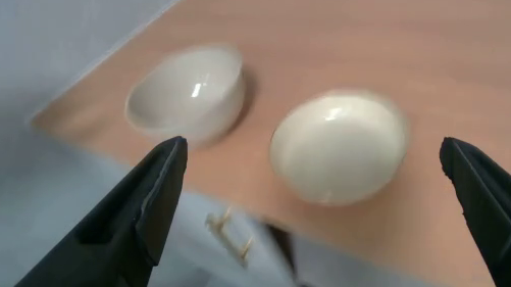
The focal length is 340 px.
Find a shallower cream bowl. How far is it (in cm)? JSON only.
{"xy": [339, 146], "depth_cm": 35.1}
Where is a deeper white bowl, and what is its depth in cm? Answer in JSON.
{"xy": [187, 91], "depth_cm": 45.9}
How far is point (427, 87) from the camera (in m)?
0.392
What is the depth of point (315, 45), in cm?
50.1
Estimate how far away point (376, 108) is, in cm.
34.9
